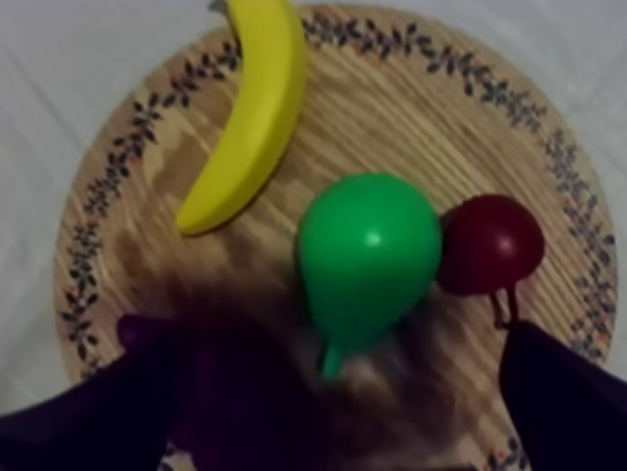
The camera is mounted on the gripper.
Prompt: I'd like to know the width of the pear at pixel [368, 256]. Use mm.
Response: 62 mm

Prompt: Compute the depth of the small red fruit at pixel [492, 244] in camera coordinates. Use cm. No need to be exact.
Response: 21 cm

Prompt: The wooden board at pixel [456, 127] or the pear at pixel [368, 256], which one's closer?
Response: the pear

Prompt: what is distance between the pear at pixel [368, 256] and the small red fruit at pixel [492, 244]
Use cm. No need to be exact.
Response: 6 cm

